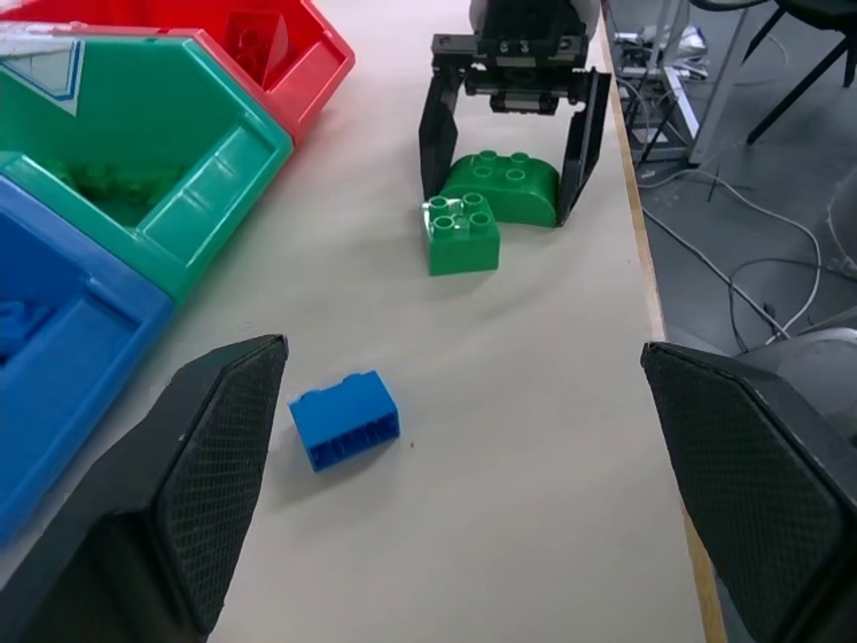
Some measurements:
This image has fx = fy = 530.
Input: If the wrist rolled 180 degrees so the camera is upside down, would the green block seen at x=518, y=184 show up to the right or left of the small blue block seen at x=346, y=418?
Output: Left.
Input: If the true camera distance of the green block seen at x=518, y=184 were mistakenly recorded as the distance of the small blue block seen at x=346, y=418, would the recorded value for the small blue block seen at x=346, y=418 be too low or too high?
Output: Too high.
Input: Which would a tape measure from the camera show a bigger reading for, the red block seen at x=277, y=47 or the small blue block seen at x=346, y=418?
Output: The red block.
Input: If you slide a sheet of paper down over the printed photo from its top edge, which of the red block seen at x=277, y=47 or the small blue block seen at x=346, y=418 gets hidden first?
Output: The red block.
Input: To swap the green block seen at x=518, y=184 and the small blue block seen at x=346, y=418, which way should someone at the camera slide the green block seen at x=518, y=184, left or right?
Output: Left.
Input: If y counts upward from the bottom of the image, does min(y of the green block seen at x=518, y=184, y of the red block seen at x=277, y=47) equal the y of the green block seen at x=518, y=184?
Output: Yes.
